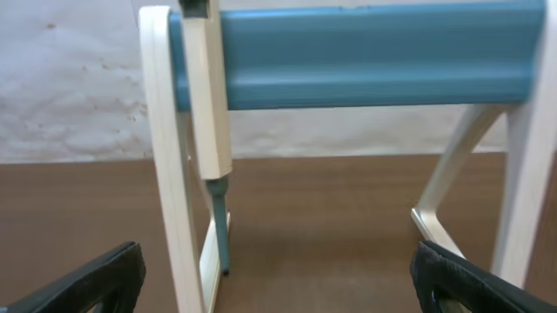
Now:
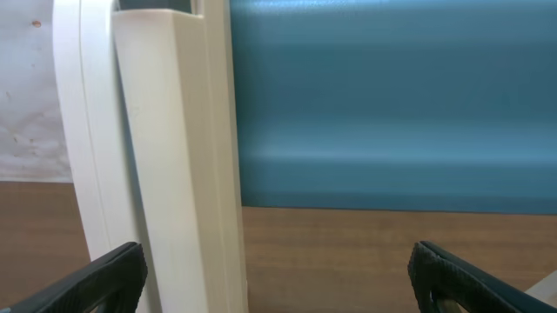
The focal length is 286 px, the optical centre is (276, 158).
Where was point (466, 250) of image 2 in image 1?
[389, 185]
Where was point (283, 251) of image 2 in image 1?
[258, 193]
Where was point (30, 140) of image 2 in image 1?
[44, 120]
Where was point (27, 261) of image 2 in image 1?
[55, 210]
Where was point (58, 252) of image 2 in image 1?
[80, 203]
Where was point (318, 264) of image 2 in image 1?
[283, 199]
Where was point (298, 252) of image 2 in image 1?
[269, 193]
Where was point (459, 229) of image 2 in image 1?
[387, 173]
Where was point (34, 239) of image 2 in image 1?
[57, 196]
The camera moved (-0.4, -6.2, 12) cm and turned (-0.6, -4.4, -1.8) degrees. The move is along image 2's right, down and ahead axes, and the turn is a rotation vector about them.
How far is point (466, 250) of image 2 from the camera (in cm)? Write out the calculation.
In image 1: (389, 185)
Lens distortion: small
Without the rotation = (389, 185) rotated by (0.6, 4.4, 1.8) degrees = (414, 187)
Parallax in y = 187 - 250 = -63 px
Pixels from centre = 187 - 158 = 29 px
Depth = (focal length * move down - pixels from centre * move ahead) / parallax = (286 * (-6.2) - 29 * 12) / (-63) = (-1773.2 - 348) / (-63) = -2121.2 / (-63) = 33.7 cm
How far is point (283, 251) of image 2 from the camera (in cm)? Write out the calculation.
In image 1: (258, 193)
Lens distortion: small
Without the rotation = (258, 193) rotated by (0.6, 4.4, 1.8) degrees = (279, 190)
Parallax in y = 190 - 251 = -61 px
Pixels from centre = 190 - 158 = 32 px
Depth = (focal length * move down - pixels from centre * move ahead) / parallax = (286 * (-6.2) - 32 * 12) / (-61) = (-1773.2 - 384) / (-61) = -2157.2 / (-61) = 35.4 cm
